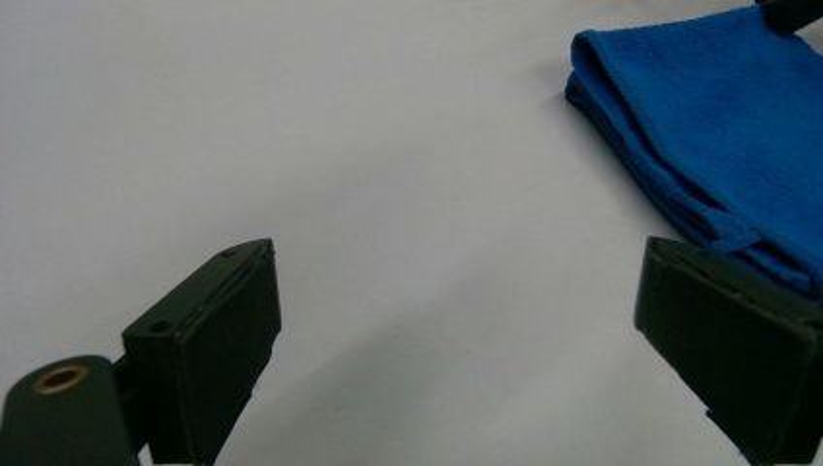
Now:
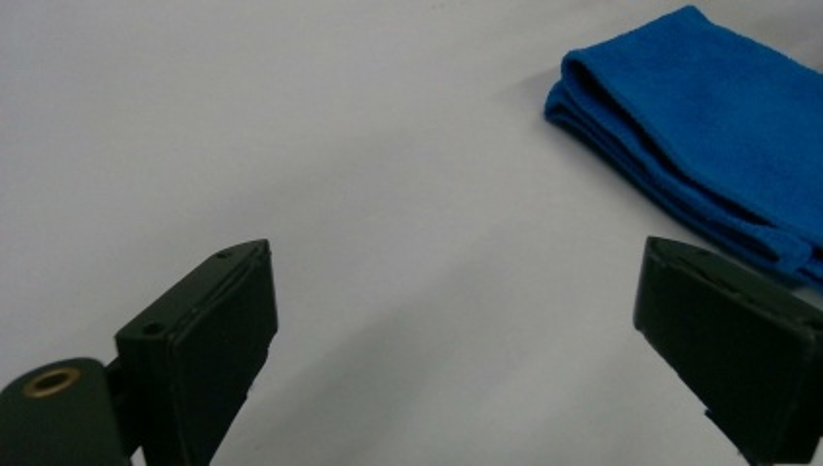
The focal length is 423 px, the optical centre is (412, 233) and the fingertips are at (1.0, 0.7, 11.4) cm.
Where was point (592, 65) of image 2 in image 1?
[602, 46]
